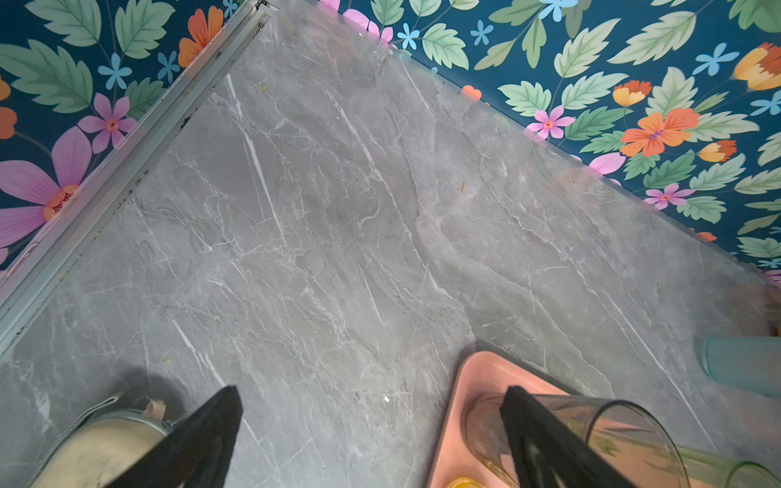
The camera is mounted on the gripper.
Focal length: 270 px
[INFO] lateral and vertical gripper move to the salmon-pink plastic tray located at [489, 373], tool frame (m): 0.122 right, 0.165 down
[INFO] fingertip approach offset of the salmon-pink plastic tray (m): 0.146
